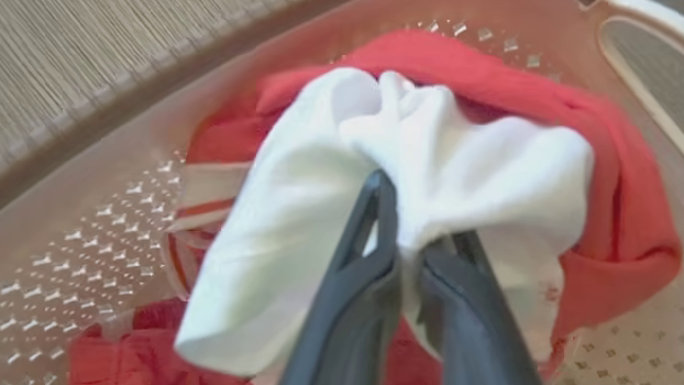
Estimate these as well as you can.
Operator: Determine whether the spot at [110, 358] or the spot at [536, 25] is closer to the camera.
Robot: The spot at [536, 25]
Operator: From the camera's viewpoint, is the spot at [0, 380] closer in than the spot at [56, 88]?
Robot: Yes
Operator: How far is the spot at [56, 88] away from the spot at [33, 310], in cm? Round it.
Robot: 18cm
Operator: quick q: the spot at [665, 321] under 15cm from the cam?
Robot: No
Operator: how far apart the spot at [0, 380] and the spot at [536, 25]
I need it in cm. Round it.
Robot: 24cm
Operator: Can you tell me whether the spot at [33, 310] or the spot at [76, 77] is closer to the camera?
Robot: The spot at [33, 310]
